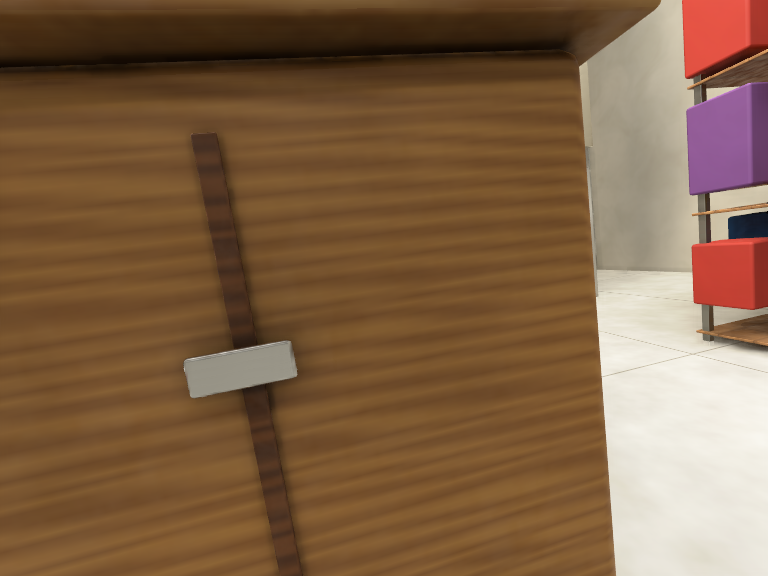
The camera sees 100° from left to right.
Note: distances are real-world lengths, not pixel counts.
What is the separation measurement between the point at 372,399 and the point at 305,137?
0.970ft

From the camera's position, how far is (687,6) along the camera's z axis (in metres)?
1.347

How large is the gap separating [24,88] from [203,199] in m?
0.170

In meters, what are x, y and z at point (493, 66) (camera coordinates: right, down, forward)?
(0.125, -0.253, 0.367)

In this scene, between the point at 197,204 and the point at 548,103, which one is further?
the point at 548,103

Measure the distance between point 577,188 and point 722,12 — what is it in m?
1.658

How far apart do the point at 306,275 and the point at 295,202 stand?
7.7cm

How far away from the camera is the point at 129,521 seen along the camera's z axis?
330 mm

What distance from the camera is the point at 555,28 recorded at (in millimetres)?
360

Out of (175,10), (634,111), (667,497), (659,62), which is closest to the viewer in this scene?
(175,10)

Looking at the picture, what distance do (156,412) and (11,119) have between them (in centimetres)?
29.6

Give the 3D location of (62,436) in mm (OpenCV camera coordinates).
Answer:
(-313, 144, 312)

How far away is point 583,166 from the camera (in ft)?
1.321

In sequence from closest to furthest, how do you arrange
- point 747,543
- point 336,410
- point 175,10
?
point 175,10 → point 336,410 → point 747,543

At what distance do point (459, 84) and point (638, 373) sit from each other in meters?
1.447

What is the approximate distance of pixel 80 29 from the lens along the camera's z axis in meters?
0.268

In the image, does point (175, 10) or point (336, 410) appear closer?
point (175, 10)

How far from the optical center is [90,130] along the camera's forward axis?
0.296 meters

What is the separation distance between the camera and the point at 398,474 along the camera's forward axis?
385 millimetres

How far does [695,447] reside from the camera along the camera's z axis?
0.854m

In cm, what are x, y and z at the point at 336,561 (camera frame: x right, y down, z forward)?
(-5.6, 32.2, 37.8)

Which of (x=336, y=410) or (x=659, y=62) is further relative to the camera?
(x=659, y=62)

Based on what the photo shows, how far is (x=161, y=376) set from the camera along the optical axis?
32.5cm
